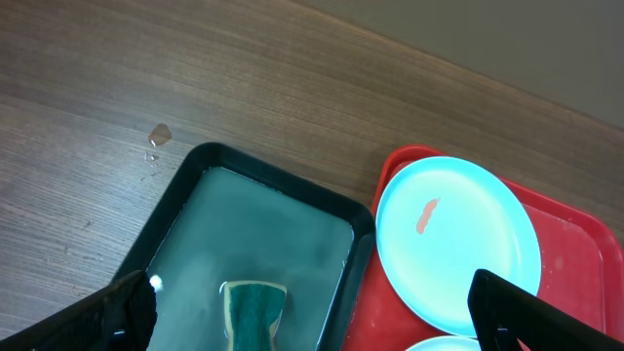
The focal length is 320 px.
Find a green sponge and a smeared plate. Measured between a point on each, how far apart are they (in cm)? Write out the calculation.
Green sponge: at (254, 297), depth ≈ 26.7 cm
Smeared plate: at (475, 227), depth ≈ 35.3 cm
Gap across the image ≈ 23.6 cm
Depth gap = 35.3 - 26.7 = 8.6 cm
Straight-line distance = √(gap across the image² + depth gap²) = √(23.6² + 8.6²) = 25.1 cm
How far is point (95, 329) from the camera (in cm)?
7.1
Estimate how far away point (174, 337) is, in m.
0.265
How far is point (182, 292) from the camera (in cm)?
27.9
